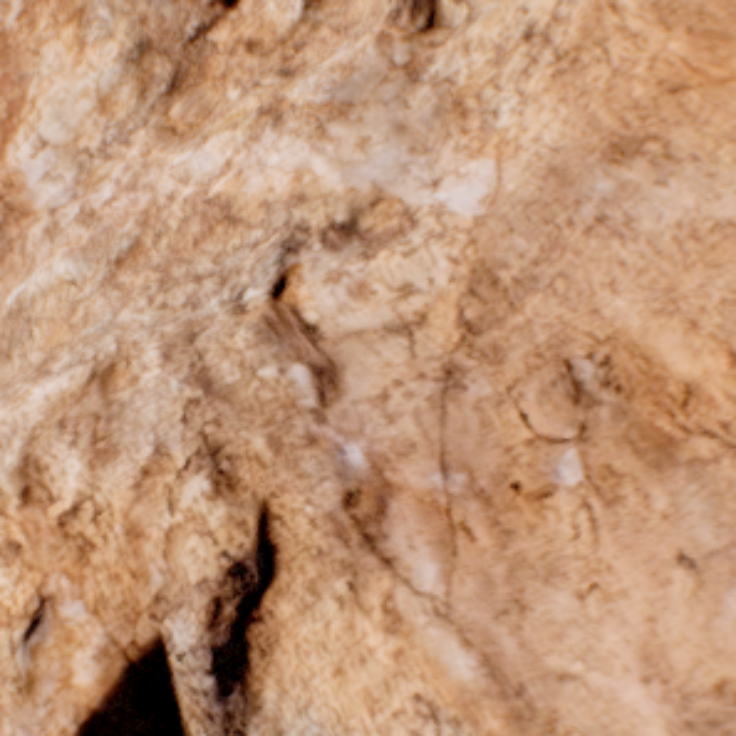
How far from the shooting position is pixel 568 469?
43.3ft

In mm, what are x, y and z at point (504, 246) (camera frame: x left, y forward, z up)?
(-2408, 15367, 2101)

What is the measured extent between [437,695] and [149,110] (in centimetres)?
1867

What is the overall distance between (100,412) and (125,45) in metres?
13.8

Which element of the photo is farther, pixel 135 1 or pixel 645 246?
pixel 135 1

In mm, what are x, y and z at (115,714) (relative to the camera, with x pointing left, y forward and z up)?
(4261, 12316, -5854)

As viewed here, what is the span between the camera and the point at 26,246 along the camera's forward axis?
71.9 ft

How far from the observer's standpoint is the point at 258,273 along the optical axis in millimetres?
16430

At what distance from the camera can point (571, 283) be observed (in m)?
14.7

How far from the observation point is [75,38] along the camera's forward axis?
83.5 ft

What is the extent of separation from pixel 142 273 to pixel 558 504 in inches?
426

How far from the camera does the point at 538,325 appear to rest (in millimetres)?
14522

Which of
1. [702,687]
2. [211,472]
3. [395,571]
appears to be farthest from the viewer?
[211,472]

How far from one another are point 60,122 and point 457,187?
13.8m

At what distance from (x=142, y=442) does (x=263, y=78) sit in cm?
1175

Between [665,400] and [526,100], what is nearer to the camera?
[665,400]

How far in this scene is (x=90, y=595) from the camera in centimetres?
1297

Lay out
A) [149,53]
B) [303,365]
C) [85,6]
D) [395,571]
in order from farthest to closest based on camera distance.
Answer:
[85,6] > [149,53] > [303,365] > [395,571]

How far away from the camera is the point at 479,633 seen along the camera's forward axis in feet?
36.5

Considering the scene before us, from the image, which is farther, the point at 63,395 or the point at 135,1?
the point at 135,1

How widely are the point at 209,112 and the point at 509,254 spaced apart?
36.4 ft

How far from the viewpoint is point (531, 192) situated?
15.6 meters

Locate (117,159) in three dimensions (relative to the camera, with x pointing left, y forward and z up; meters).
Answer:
(7.11, 22.66, 5.71)
